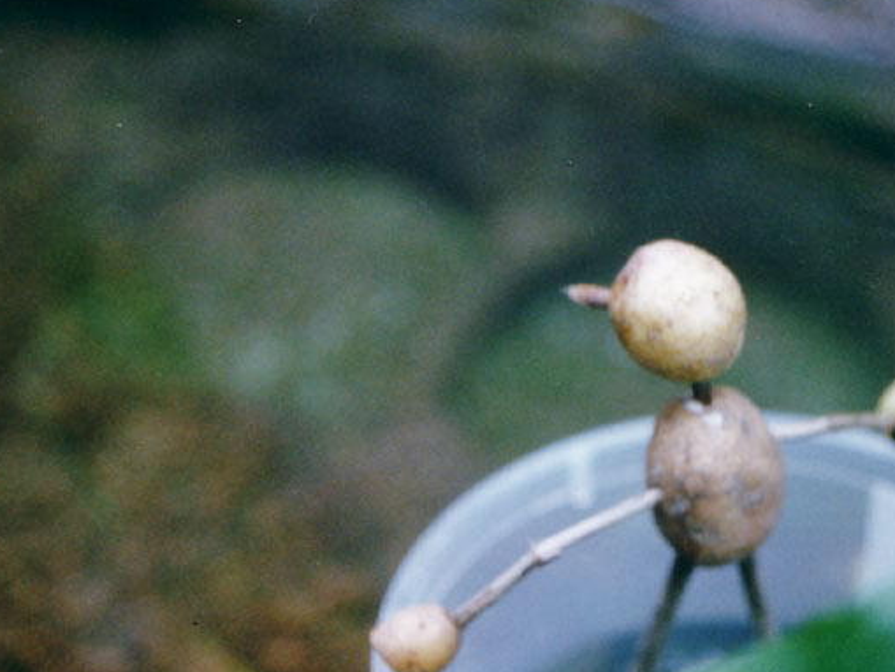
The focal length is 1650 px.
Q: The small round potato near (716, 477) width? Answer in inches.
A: 0.8 in, roughly.
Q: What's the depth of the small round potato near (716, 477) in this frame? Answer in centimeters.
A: About 23.0 cm from the camera.
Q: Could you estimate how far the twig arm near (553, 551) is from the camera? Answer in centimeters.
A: Around 22.8 cm.
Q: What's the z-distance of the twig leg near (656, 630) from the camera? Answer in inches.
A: The twig leg near (656, 630) sits about 10.3 in away.
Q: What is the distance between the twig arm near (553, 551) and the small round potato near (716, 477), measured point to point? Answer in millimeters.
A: Approximately 25 mm.
